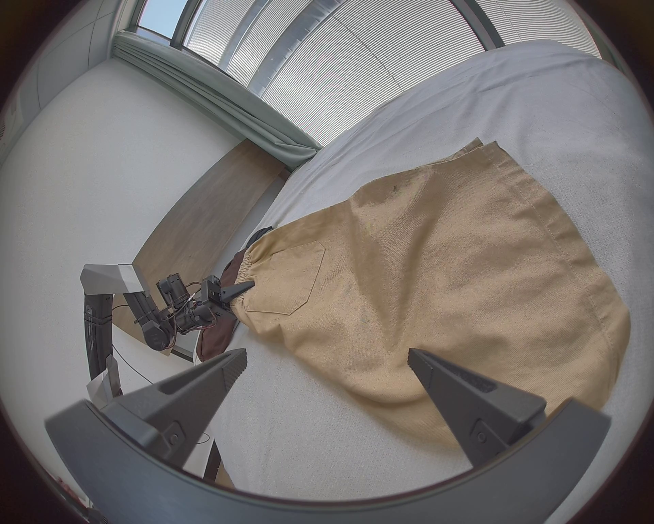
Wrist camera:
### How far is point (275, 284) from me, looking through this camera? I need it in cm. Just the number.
28

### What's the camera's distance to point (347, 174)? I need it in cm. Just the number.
42

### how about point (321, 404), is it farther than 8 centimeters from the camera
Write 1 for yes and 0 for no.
1

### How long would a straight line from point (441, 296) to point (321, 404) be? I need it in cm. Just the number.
15

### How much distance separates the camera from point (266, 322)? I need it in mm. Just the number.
233

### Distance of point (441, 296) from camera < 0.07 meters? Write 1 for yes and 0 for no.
0

